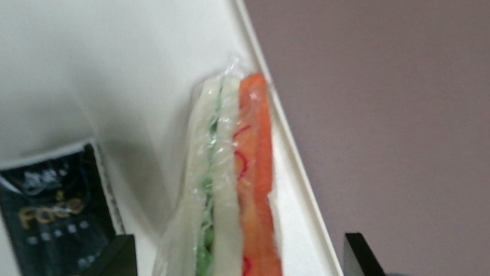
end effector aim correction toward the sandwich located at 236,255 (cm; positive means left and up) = 0.5, -2.0
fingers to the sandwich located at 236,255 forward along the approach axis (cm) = 2.3
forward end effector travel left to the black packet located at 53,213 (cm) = 4.3
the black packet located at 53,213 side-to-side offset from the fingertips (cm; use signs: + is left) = 10.9
